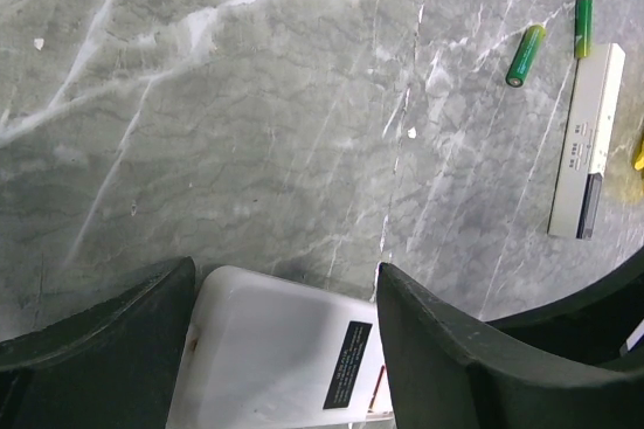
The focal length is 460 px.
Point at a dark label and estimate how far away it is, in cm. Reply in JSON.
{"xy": [358, 331], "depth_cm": 19.0}
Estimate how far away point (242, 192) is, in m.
0.164
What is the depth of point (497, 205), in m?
0.300
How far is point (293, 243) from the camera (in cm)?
18.4
